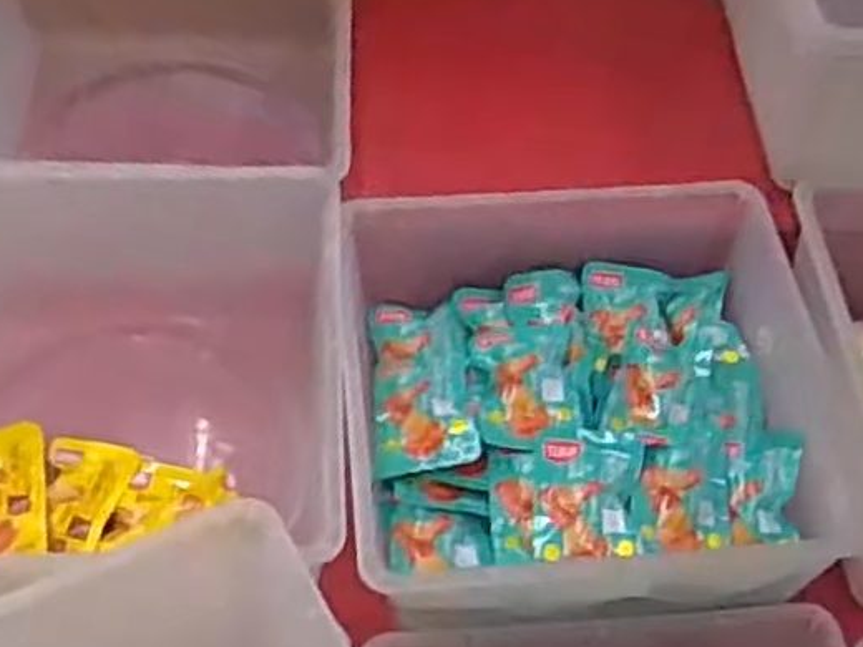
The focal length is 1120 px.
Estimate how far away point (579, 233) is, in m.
0.656
